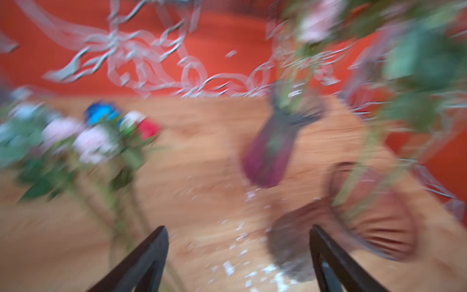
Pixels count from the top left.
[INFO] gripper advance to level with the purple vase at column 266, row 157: 228 mm.
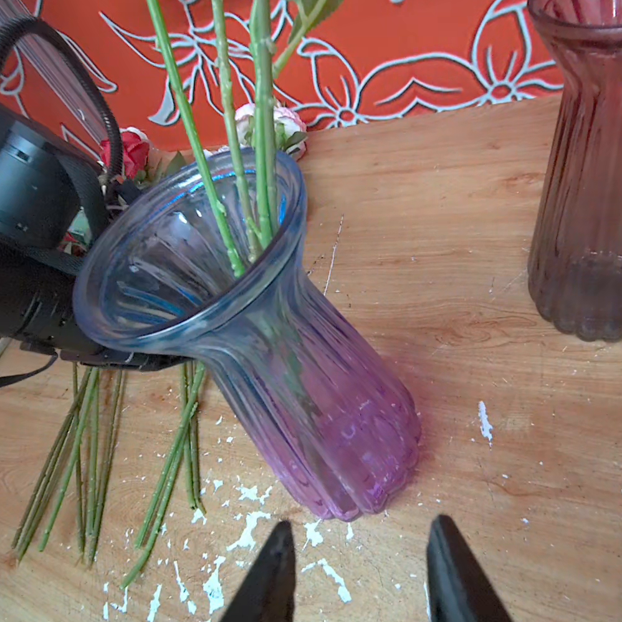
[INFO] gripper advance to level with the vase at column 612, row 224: 183 mm.
